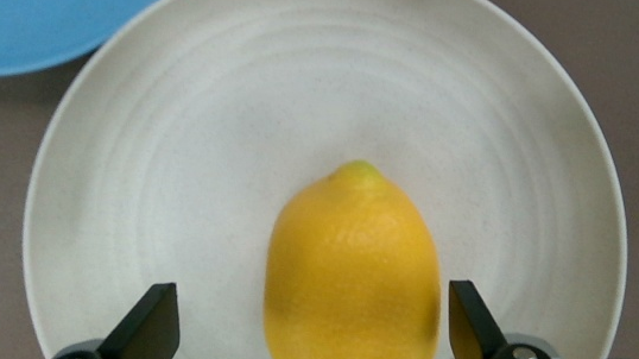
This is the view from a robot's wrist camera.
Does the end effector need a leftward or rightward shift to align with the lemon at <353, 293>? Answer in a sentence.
To bring the tool in line with the lemon at <353, 293>, nudge it right.
